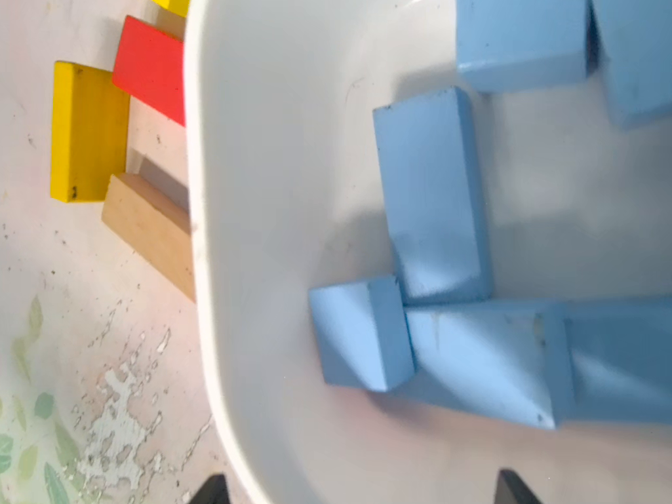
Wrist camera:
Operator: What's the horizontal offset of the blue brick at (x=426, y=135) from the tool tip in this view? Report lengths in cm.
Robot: 2.1 cm right or so.
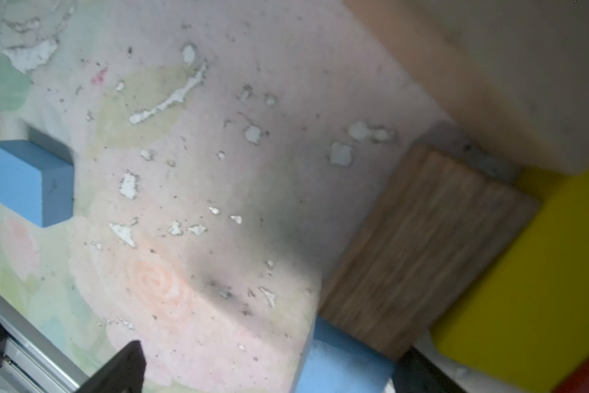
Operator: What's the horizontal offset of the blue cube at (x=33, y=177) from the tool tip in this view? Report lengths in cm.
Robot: 10.0 cm left or so.
